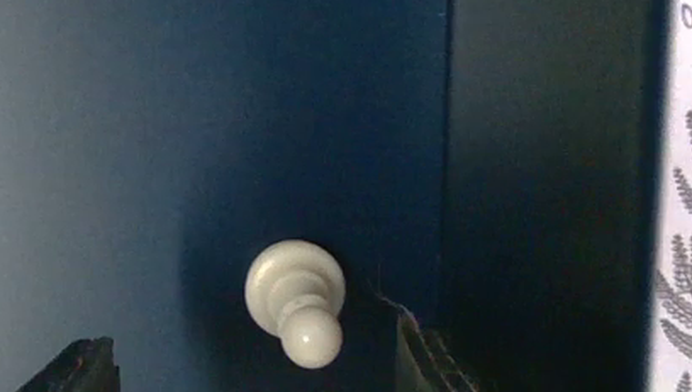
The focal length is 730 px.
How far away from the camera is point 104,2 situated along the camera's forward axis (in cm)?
10.5

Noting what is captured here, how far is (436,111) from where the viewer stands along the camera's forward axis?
0.122m

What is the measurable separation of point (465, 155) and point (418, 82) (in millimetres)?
14

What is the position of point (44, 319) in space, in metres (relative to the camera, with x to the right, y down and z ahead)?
(-0.048, 0.020, 0.114)

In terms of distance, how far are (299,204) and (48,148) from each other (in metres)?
0.041

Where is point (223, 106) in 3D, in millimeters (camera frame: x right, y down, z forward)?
(-19, -14, 113)

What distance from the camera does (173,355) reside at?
12.0 cm

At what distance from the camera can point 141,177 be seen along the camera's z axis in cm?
11.2

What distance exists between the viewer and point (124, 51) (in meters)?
0.108

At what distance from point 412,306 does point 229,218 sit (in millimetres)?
35

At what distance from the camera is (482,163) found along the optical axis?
0.117m

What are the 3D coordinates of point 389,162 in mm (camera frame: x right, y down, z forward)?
(7, -6, 122)

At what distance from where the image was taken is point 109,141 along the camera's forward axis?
4.33 inches

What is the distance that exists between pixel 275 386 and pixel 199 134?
45mm

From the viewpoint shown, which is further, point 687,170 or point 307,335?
point 687,170

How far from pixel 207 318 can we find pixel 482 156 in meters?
0.051

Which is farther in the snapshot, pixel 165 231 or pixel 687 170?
pixel 687 170

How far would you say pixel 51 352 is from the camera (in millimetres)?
115

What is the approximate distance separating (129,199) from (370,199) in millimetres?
39

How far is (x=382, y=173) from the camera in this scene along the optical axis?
0.122m
